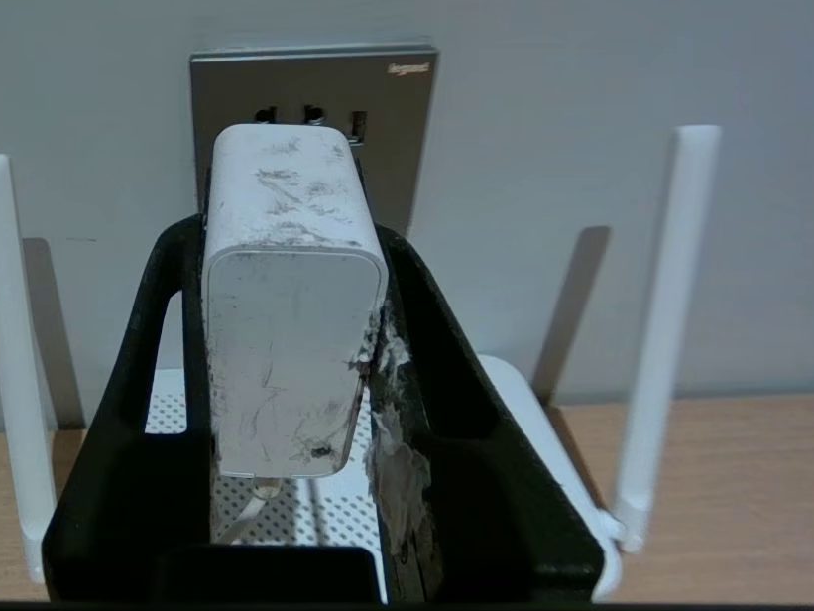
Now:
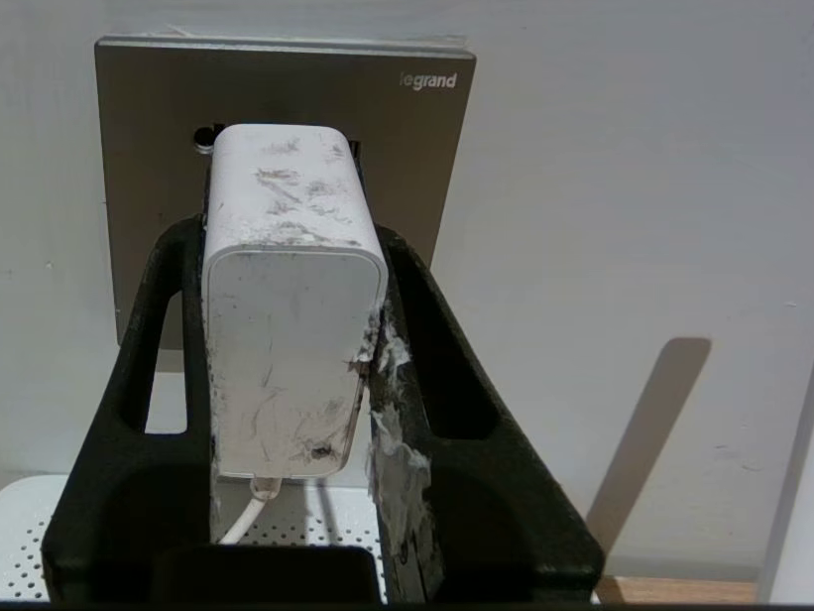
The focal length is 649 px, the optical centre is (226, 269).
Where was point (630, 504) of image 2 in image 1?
[565, 352]
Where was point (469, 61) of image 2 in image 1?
[435, 54]
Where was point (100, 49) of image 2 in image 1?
[193, 64]
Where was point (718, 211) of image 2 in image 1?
[607, 138]
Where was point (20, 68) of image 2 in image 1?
[128, 80]
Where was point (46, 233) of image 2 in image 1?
[145, 192]
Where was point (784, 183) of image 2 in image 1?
[649, 116]
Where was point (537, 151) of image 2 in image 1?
[483, 107]
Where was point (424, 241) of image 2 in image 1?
[410, 175]
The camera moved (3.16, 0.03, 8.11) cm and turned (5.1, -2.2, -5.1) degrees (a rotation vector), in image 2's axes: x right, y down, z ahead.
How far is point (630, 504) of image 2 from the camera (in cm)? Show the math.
Match in image 1: (565, 352)
Lens distortion: small
Without the rotation = (565, 352) rotated by (-5.1, 2.2, 5.1) degrees = (592, 446)
Shift in y = 446 − 504 = -58 px
Pixels from centre = 446 − 269 = 177 px
Depth = (focal length × move down − pixels from centre × move ahead) ÷ shift = (649 × 0.03 − 177 × 8.11) ÷ (-58) = (19.47 − 1435.47) ÷ (-58) = -1416 ÷ (-58) = 24.4 cm
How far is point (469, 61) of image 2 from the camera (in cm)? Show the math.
Match in image 1: (435, 54)
Lens distortion: small
Without the rotation = (435, 54) rotated by (-5.1, 2.2, 5.1) degrees = (473, 134)
Shift in y = 134 − 61 = 73 px
Pixels from centre = 134 − 269 = -135 px
Depth = (focal length × move down − pixels from centre × move ahead) ÷ shift = (649 × 0.03 − (-135) × 8.11) ÷ 73 = (19.47 − (-1094.85)) ÷ 73 = 1114.32 ÷ 73 = 15.3 cm
